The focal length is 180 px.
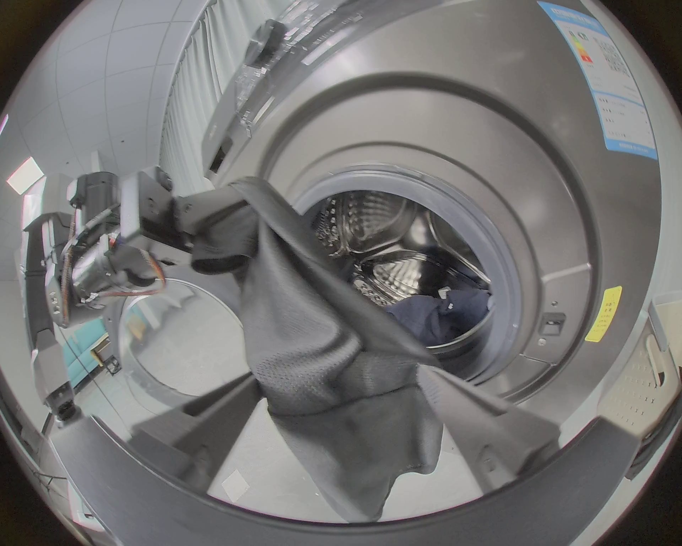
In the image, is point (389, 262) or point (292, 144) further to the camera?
point (389, 262)

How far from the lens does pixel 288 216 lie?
122 millimetres

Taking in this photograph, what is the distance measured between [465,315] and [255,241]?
16.85 inches

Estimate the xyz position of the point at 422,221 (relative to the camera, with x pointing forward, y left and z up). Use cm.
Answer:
(39.5, -18.7, 11.8)

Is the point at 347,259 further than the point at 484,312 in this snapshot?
Yes

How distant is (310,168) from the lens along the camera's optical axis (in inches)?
6.99

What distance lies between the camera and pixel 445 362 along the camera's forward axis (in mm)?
243

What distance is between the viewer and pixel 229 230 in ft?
0.395

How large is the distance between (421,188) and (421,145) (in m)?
0.032

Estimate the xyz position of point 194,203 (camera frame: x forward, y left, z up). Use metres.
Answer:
(0.107, 0.107, 0.050)

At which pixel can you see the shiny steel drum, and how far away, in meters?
(369, 221), 0.499 meters

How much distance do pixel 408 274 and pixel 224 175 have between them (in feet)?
1.693

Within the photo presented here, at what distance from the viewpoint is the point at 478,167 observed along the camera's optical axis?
0.312 feet

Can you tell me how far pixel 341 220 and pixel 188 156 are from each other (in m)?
2.188

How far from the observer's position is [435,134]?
0.327 feet

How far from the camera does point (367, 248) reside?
550 mm

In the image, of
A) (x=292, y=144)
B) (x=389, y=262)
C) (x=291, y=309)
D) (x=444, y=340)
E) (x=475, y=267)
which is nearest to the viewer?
(x=291, y=309)

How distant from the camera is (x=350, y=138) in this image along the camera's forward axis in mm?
137
